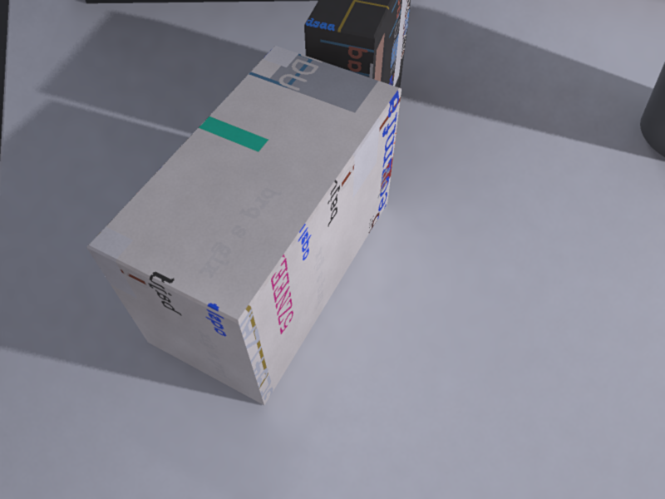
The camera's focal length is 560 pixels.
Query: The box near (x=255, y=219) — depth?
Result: Approx. 193 mm.
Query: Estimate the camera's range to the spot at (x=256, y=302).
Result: Approx. 177 mm.
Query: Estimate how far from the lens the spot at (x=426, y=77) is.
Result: Approx. 349 mm.
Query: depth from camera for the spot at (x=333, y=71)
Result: Approx. 236 mm.
